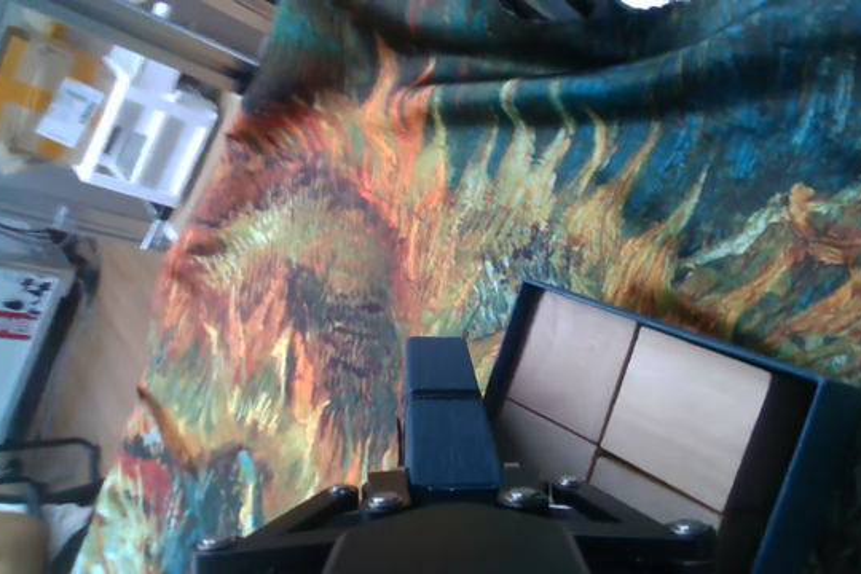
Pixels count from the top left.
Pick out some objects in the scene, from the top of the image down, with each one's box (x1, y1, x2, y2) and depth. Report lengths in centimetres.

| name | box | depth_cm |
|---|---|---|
| light wooden block | [509, 293, 636, 442] | 34.7 |
| light wooden block | [603, 328, 772, 510] | 31.0 |
| light wooden block | [494, 400, 596, 480] | 35.6 |
| light wooden block | [590, 458, 721, 528] | 31.3 |

